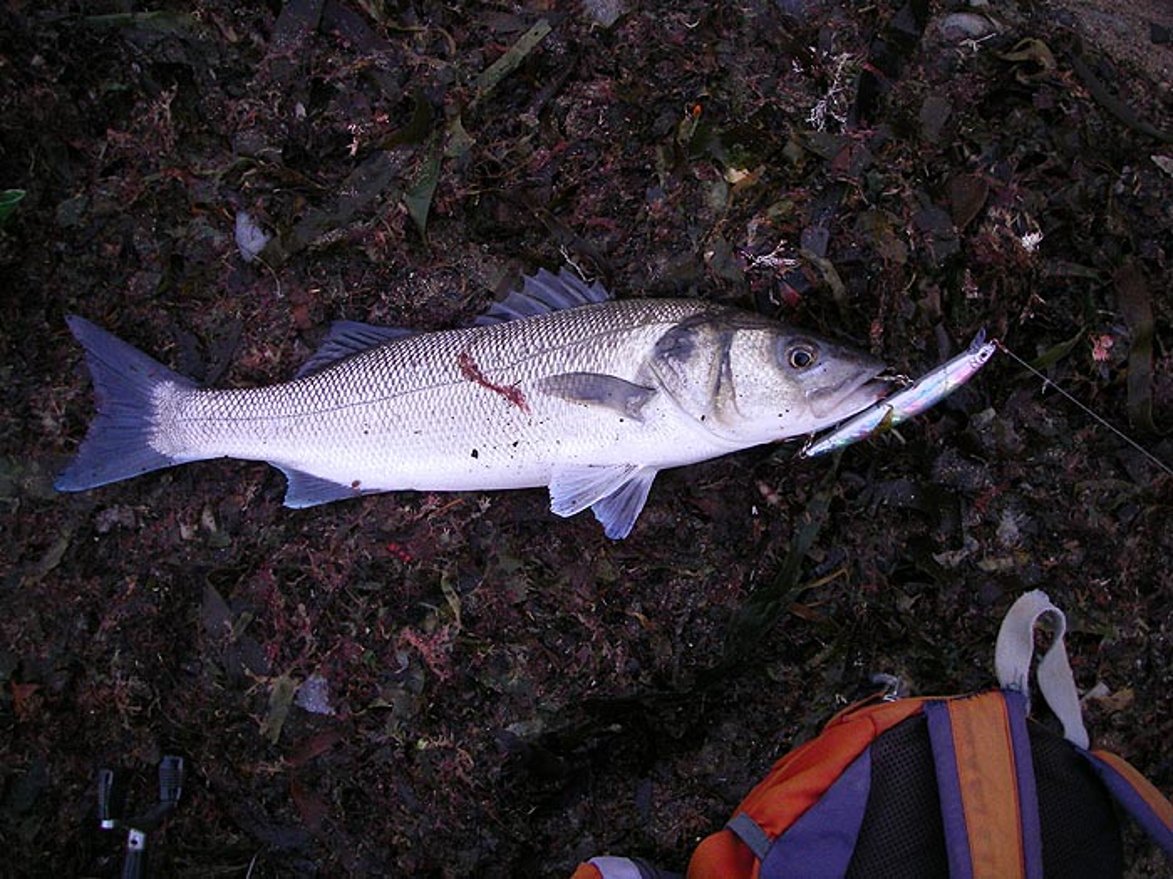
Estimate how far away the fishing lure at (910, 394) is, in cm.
84.6
